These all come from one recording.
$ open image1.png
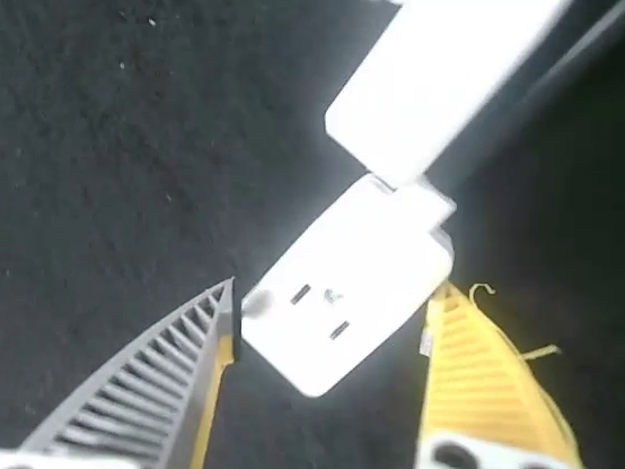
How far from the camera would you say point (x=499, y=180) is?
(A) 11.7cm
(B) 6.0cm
(A)
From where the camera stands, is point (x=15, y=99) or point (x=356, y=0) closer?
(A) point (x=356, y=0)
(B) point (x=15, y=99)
(A)
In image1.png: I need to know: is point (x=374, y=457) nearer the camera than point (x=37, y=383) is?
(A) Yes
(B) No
(A)
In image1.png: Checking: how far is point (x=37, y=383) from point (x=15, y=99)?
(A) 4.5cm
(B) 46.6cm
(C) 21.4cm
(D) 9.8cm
(D)
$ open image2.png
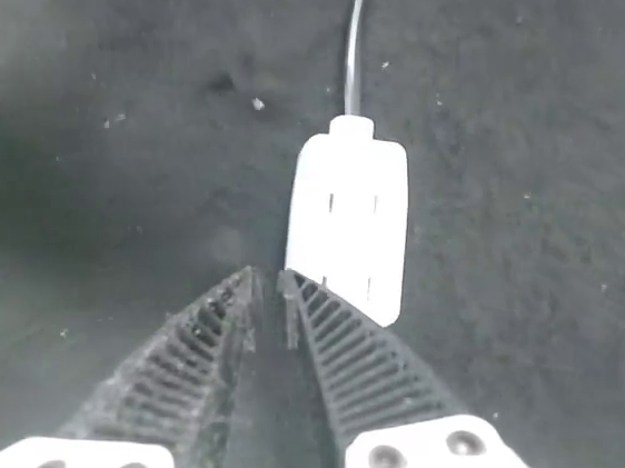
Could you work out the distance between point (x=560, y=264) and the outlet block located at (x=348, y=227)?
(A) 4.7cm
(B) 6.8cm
(B)
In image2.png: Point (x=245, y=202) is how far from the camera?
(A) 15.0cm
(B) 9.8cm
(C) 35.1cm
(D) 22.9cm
(A)
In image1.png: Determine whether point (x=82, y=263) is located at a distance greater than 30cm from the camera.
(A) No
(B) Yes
(A)
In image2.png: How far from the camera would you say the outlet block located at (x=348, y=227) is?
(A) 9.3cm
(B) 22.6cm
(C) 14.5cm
(C)
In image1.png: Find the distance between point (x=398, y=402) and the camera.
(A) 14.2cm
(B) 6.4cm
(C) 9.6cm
(A)
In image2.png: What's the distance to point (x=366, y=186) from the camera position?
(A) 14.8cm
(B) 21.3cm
(A)
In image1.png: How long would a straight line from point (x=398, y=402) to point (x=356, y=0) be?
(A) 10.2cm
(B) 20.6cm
(A)
